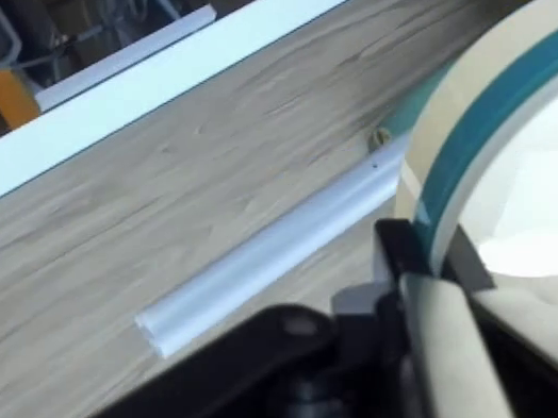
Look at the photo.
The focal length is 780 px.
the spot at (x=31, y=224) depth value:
142 cm
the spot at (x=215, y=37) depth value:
164 cm
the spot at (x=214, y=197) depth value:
152 cm
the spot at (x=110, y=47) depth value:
401 cm
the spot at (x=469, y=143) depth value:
15 cm
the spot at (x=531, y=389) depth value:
11 cm
